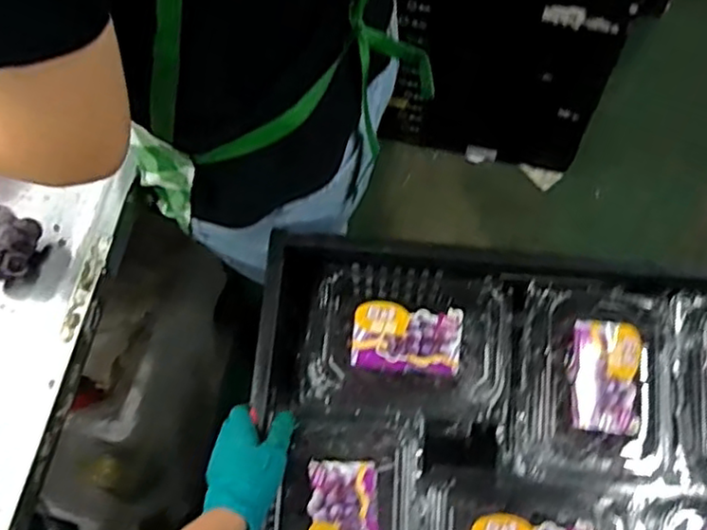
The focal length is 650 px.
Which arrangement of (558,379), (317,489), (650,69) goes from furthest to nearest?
(650,69)
(558,379)
(317,489)

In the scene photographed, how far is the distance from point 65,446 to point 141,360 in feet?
0.579

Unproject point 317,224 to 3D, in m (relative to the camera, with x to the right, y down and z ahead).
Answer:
(-0.038, -0.040, 0.714)

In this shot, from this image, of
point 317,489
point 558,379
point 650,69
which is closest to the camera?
point 317,489

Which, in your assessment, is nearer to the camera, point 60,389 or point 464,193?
point 60,389

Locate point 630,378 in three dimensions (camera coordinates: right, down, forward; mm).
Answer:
(275, 114, 627)

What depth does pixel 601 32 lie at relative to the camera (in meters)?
1.338

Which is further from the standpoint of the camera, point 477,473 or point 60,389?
point 477,473

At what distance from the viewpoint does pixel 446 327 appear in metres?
0.651

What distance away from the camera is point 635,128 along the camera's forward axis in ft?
5.697

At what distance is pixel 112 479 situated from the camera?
1.078 meters

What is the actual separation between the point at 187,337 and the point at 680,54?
1.369 meters

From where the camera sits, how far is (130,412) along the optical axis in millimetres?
1053

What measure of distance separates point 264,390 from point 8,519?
26.1 centimetres

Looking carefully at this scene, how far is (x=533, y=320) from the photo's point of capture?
69.3 centimetres

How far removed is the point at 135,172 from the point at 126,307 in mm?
456

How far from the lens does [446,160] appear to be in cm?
179.8

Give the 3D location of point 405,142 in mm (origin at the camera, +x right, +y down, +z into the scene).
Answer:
(138, -310, 1765)

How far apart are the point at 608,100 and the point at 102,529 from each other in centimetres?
156.3

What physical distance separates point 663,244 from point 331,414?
1.439 metres

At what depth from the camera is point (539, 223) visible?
1.847 meters

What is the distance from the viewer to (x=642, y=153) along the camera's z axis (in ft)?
5.733

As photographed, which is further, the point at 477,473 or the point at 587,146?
the point at 587,146
